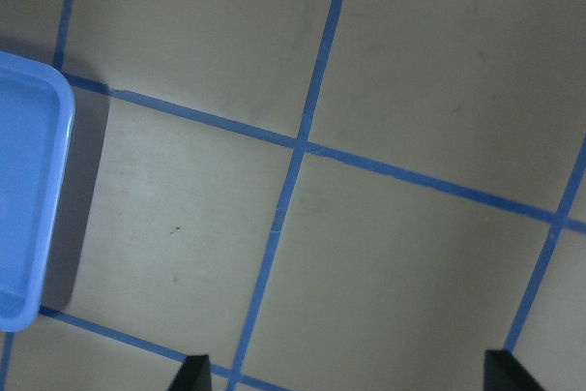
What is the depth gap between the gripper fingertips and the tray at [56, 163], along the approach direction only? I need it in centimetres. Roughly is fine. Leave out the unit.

26

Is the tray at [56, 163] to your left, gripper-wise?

Yes

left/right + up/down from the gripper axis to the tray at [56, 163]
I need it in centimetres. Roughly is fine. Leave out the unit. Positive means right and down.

[-24, -6]

